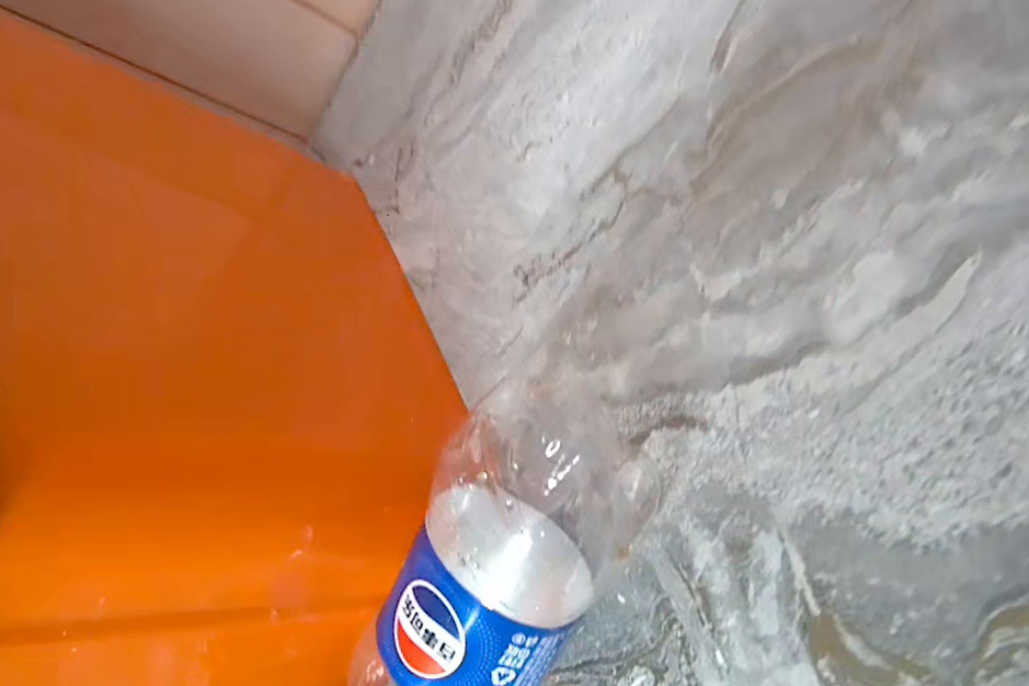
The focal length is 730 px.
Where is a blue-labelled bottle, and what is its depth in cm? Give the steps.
Location: (529, 522)
Edges: (405, 567), (558, 656)
Size in pixels = sqrt((558 - 405)^2 + (656 - 567)^2) = 177 px
Real size ≈ 5.1 cm
Distance from the camera = focal length * real size / size in pixels = 730 * 5.1 / 177 = 21.0 cm
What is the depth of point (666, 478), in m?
0.226
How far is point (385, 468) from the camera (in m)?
0.245
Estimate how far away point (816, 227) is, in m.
0.200
